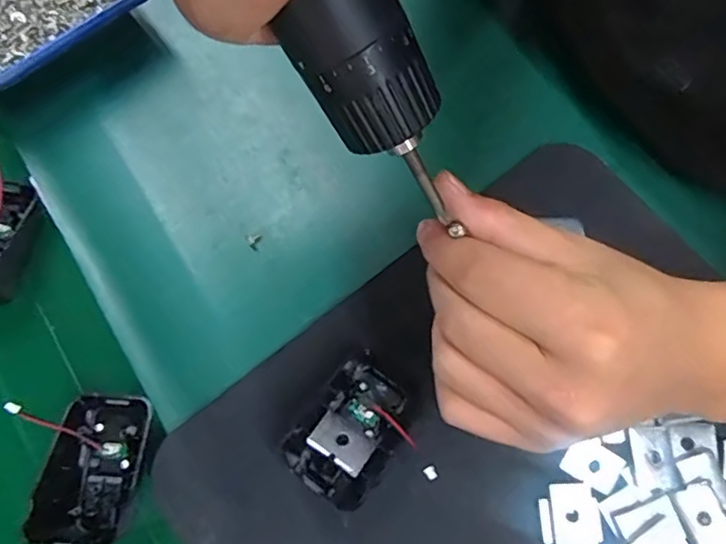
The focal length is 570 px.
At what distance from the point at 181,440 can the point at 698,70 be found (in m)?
0.30

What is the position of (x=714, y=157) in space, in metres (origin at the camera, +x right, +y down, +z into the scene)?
(0.179, -0.058, 0.290)

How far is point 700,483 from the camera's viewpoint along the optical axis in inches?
11.08

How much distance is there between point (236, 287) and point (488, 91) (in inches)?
7.39

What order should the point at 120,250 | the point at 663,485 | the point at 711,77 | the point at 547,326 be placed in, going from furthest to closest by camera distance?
the point at 120,250 > the point at 663,485 > the point at 711,77 > the point at 547,326

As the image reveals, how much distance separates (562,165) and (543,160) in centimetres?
1.2

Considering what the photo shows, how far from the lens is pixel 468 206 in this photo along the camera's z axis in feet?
0.67

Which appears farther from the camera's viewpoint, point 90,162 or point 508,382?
point 90,162

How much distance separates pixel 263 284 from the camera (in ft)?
1.06

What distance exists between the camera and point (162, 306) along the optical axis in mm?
316

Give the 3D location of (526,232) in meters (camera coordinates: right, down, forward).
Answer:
(0.059, -0.014, 0.207)

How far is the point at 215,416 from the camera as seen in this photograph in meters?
0.30

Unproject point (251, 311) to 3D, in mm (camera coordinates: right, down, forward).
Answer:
(-62, 22, 317)

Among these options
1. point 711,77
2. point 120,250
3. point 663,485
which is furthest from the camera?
point 120,250

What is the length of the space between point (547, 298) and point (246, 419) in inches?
7.05

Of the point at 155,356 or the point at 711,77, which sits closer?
the point at 711,77

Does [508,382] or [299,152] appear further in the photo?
[299,152]

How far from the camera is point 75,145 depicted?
342mm

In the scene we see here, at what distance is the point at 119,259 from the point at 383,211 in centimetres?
15.1

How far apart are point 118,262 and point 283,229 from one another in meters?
0.09

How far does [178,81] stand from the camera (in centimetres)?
35.9

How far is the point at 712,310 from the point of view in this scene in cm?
21.7

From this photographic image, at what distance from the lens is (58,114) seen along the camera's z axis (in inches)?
13.67
